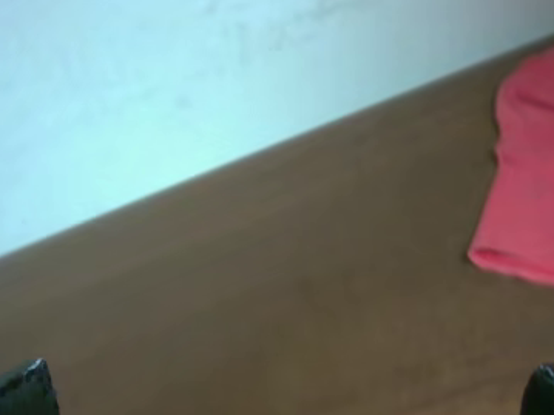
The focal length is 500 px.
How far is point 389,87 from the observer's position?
63.1 centimetres

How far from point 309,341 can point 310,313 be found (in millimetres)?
27

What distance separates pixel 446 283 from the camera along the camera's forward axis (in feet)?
1.22

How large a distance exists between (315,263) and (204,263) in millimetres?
124

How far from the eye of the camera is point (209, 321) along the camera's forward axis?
0.44 meters

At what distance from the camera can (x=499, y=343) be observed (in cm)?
31.7

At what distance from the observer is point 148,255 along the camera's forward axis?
1.835 feet

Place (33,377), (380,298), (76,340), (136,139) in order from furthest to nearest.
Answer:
(136,139), (76,340), (380,298), (33,377)

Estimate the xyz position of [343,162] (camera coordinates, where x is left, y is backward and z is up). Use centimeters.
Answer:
(-7.4, -55.7, 5.0)

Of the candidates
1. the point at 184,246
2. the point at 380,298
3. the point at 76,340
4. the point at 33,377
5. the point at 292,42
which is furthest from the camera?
the point at 292,42

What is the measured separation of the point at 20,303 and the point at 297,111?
0.40 metres

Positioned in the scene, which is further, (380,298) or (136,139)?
(136,139)

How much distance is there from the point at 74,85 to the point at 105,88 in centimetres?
3.4

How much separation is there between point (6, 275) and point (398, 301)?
1.686ft

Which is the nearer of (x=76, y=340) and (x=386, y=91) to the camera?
(x=76, y=340)

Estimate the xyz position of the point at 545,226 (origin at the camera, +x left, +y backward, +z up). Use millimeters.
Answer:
(-204, -373, -14)

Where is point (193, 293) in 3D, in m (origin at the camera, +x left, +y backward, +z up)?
(0.078, -0.475, -0.081)

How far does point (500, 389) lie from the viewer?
0.964 feet

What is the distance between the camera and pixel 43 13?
541 mm

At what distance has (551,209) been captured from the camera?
0.38 metres

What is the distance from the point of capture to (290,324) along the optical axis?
0.40 m

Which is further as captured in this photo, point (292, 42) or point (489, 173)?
point (292, 42)

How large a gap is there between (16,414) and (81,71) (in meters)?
0.56
